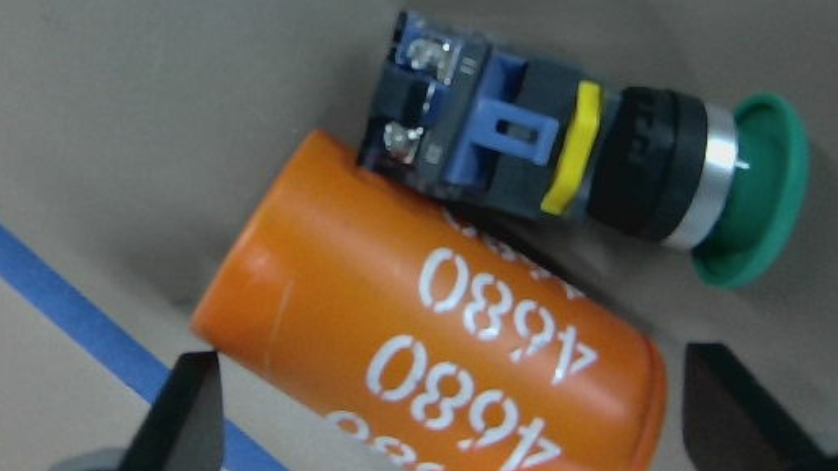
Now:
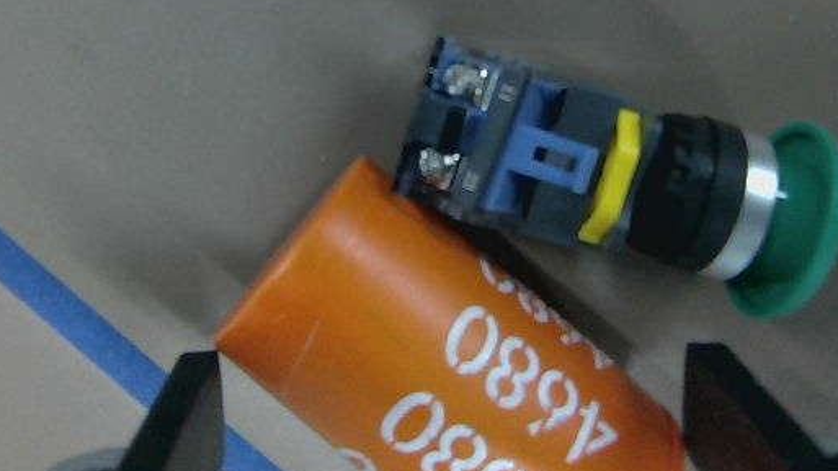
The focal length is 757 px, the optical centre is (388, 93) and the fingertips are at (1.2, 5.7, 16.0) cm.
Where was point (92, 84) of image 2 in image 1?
[64, 55]
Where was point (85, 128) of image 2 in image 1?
[58, 100]
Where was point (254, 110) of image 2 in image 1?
[225, 83]
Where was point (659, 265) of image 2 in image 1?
[621, 237]
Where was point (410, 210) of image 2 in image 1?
[376, 183]
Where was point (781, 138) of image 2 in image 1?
[745, 110]
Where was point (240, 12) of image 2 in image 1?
out of view
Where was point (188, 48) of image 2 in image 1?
[160, 19]
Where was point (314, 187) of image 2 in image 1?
[282, 158]
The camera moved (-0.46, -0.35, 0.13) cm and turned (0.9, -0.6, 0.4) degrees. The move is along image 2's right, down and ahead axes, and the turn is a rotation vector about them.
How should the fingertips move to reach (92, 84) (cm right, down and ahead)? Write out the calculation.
In image 1: (64, 55)
Lens distortion: small
Corrected for the turn = (64, 55) rotated by (-0.9, 0.6, -0.4) degrees = (73, 69)
Shift in x = 73 - 92 = -19 px
Pixels from centre = 73 - 388 = -315 px
Depth = (focal length * move right - pixels from centre * move ahead) / shift = (757 * (-0.46) - (-315) * 0.13) / (-19) = (-348.22 - (-40.95)) / (-19) = -307.27 / (-19) = 16.2 cm
Right of the camera = (x - centre x) * depth / focal length = (92 - 388) * 16.2 / 757 = -6.3 cm
Down from the camera = (y - centre y) * depth / focal length = (84 - 93) * 16.2 / 757 = -0.2 cm
From the fingertips = (right, down, depth) - fingertips = (-6.3, -0.2, 16.2) - (1.2, 5.7, 16.0) = (-7.5, -5.9, 0.2) cm
Between the fingers? no
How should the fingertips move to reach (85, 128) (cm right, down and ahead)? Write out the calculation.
In image 1: (58, 100)
Lens distortion: small
Corrected for the turn = (58, 100) rotated by (-0.9, 0.6, -0.4) degrees = (67, 114)
Shift in x = 67 - 85 = -18 px
Pixels from centre = 67 - 388 = -321 px
Depth = (focal length * move right - pixels from centre * move ahead) / shift = (757 * (-0.46) - (-321) * 0.13) / (-18) = (-348.22 - (-41.73)) / (-18) = -306.49 / (-18) = 17.0 cm
Right of the camera = (x - centre x) * depth / focal length = (85 - 388) * 17.0 / 757 = -6.8 cm
Down from the camera = (y - centre y) * depth / focal length = (128 - 93) * 17.0 / 757 = 0.8 cm
From the fingertips = (right, down, depth) - fingertips = (-6.8, 0.8, 17.0) - (1.2, 5.7, 16.0) = (-8.0, -4.9, 1.0) cm
Between the fingers? no
